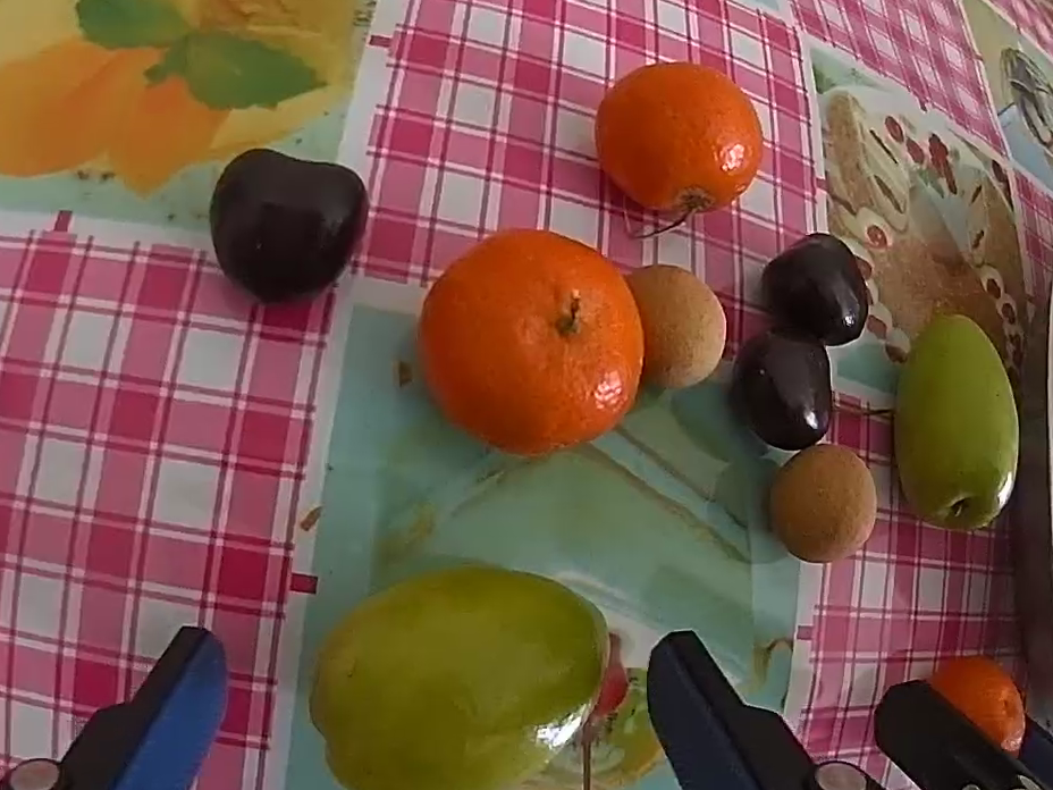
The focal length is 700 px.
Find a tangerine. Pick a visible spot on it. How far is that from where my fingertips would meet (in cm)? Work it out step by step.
Where the fingertips would meet: pixel (431, 631), depth ~ 13.1 cm
Tangerine: pixel (530, 324), depth ~ 10.7 cm
Ahead = object depth - fingertip depth = 10.7 - 13.1 = -2.4 cm
Right of the fingertips ~ 1.6 cm
Down from the fingertips ~ -5.4 cm
Straight-line distance = sqrt(ahead**2 + right**2 + down**2) = sqrt((-2.4)**2 + 1.6**2 + (-5.4)**2) = 6.1 cm
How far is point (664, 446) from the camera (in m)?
0.144
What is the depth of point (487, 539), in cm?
13.4
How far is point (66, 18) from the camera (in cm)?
13.0
